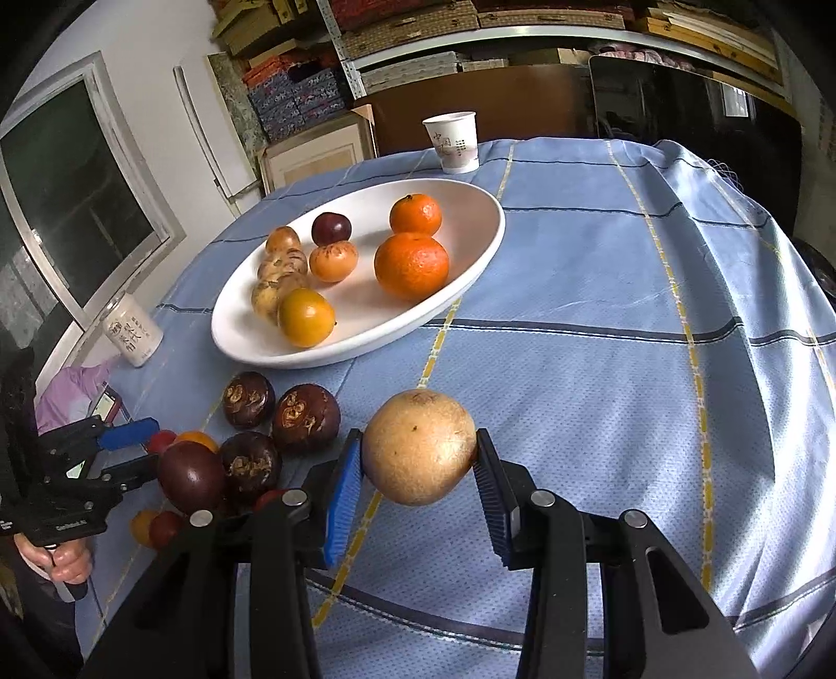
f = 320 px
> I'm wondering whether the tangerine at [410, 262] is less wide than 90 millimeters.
Yes.
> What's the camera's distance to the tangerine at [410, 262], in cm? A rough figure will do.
~18 centimeters.
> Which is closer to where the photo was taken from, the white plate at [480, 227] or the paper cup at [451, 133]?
The white plate.
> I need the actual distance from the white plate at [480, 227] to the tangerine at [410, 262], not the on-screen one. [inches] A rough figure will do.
~3 inches.
